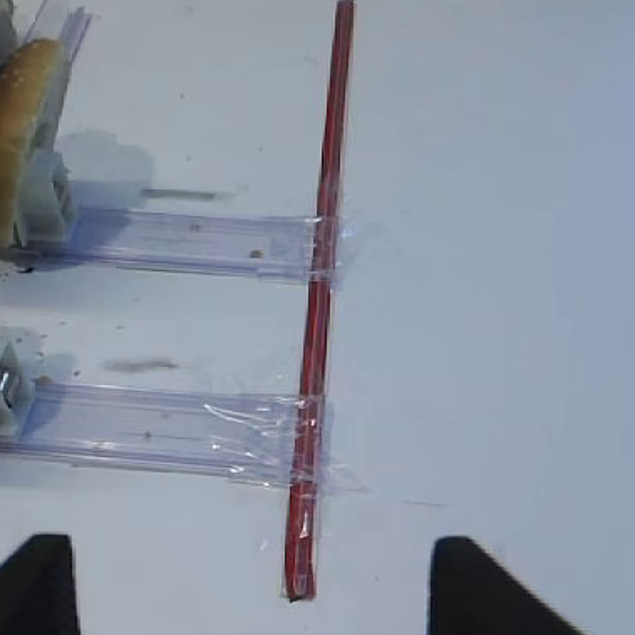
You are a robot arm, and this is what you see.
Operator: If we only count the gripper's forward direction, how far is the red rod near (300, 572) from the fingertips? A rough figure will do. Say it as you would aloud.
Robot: Fifteen centimetres.
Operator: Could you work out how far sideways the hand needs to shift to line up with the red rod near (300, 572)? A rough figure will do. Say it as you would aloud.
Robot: Two centimetres to the right.
